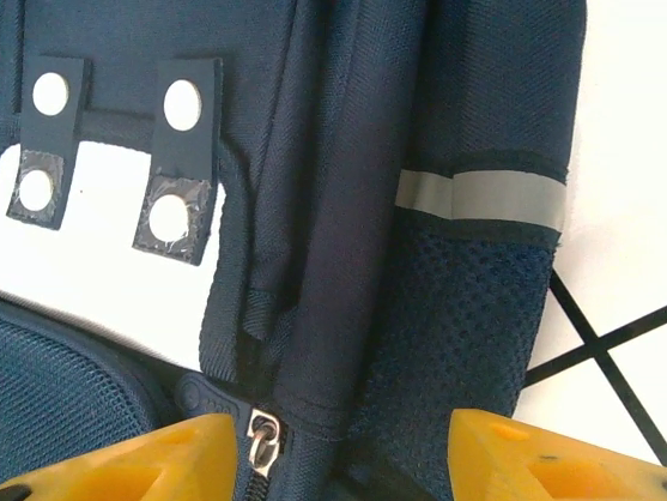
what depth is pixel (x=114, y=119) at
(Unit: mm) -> 151 mm.
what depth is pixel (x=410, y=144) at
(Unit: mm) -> 125 mm.
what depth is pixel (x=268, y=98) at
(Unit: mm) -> 130 mm.
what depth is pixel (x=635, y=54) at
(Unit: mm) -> 136 mm.
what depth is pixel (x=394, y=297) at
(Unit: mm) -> 122 mm.
